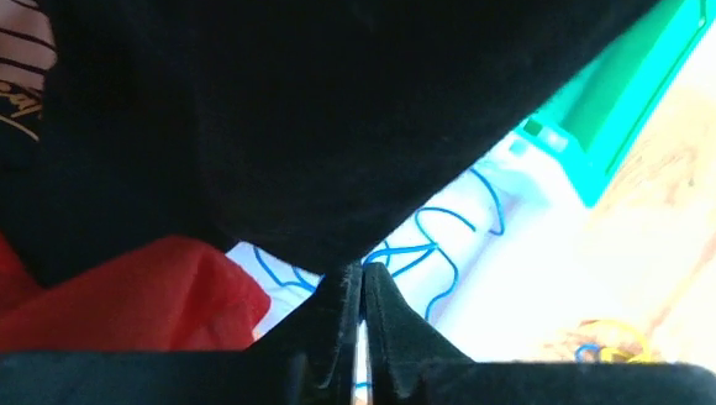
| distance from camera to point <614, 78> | 0.254 meters. |
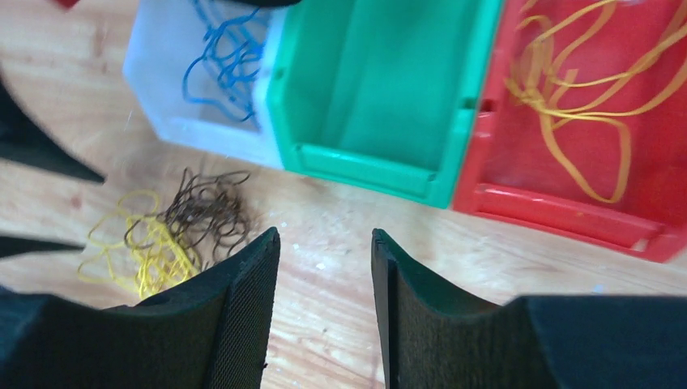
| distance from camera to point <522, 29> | 0.245 meters. |
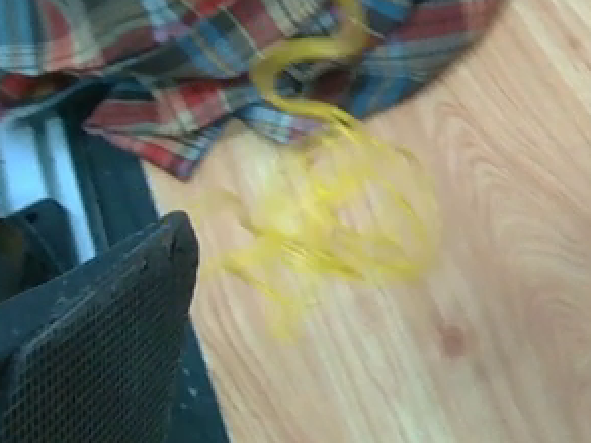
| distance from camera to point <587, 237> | 0.417 meters. |
